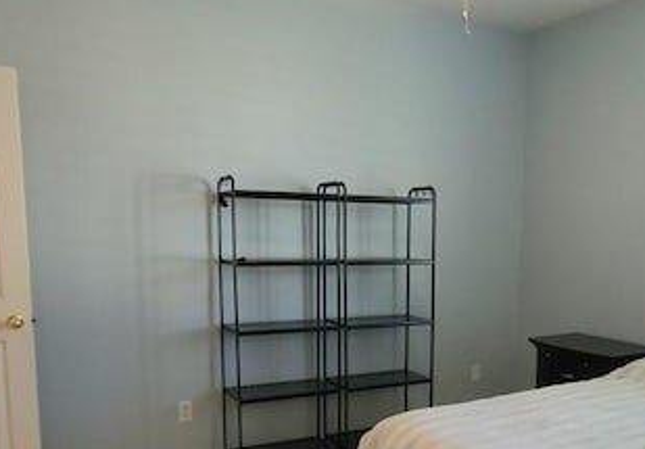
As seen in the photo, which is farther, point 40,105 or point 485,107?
point 485,107

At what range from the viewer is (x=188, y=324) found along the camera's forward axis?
3.68m

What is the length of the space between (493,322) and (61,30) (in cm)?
309

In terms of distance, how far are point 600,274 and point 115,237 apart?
279 cm

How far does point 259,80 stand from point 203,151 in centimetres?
51

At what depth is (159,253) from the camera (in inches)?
142

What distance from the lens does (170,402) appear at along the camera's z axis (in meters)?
3.63

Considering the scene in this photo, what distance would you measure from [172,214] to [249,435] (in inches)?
52.5

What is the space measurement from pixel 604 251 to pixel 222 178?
7.55ft

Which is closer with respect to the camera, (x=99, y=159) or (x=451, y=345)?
(x=99, y=159)

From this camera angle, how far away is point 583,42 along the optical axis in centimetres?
410

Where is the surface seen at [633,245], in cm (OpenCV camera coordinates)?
(183, 12, 369)

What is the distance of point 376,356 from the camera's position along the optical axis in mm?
4136

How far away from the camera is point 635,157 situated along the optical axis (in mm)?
3713

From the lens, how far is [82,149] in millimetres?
3487

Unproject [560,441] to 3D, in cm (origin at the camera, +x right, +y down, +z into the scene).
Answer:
(83, 76, 215)

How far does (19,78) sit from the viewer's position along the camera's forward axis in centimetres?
340

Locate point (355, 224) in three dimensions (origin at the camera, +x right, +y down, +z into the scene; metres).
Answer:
(0.22, 0.01, 4.08)

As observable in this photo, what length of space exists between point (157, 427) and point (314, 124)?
6.27 ft

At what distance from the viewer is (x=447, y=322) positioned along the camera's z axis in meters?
4.37

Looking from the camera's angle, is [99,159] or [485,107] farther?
[485,107]
